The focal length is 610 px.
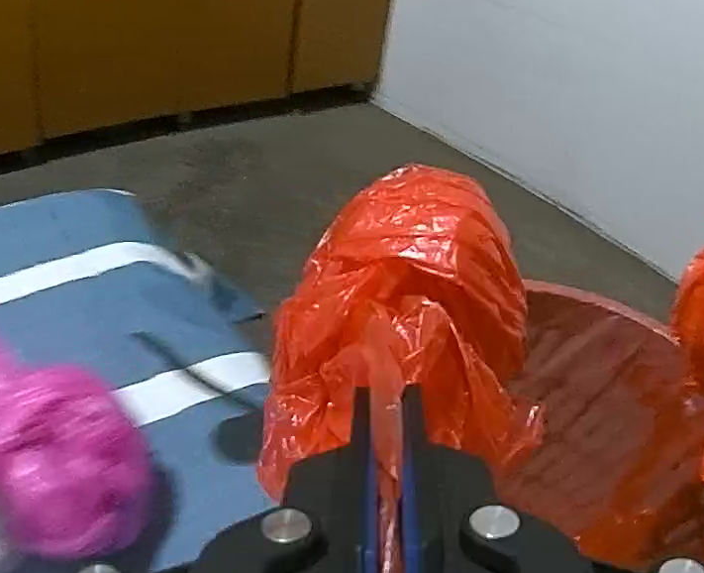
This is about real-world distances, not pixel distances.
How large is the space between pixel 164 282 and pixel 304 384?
0.281 m

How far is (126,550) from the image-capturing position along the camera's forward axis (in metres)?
0.236

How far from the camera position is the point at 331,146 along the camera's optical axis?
5.850 feet

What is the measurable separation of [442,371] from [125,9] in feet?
5.241

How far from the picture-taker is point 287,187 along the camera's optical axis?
1.552 m

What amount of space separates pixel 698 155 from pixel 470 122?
73.6cm

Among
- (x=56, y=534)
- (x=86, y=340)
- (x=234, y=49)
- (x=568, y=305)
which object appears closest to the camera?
(x=56, y=534)

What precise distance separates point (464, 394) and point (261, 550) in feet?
0.229

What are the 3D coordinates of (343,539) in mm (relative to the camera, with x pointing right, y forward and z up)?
(-2, 80, -35)

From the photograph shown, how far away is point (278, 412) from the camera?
139mm

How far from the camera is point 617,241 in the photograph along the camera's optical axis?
147.9 centimetres

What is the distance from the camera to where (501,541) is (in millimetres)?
74

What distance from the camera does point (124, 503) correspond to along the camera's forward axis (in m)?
0.223

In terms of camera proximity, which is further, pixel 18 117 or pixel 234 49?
pixel 234 49

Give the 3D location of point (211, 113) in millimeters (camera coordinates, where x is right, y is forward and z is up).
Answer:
(-460, 1880, 554)

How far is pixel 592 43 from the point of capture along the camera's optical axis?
1349mm

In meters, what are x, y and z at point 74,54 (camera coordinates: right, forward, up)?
(-0.734, 1.391, 0.594)

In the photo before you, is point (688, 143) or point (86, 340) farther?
point (688, 143)

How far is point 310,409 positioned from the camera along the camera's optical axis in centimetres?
13.4

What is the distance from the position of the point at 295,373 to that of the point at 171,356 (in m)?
0.213

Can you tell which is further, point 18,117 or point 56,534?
point 18,117

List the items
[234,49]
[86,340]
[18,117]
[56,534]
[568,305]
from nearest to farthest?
[56,534]
[86,340]
[568,305]
[18,117]
[234,49]

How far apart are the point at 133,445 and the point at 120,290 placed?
6.38 inches
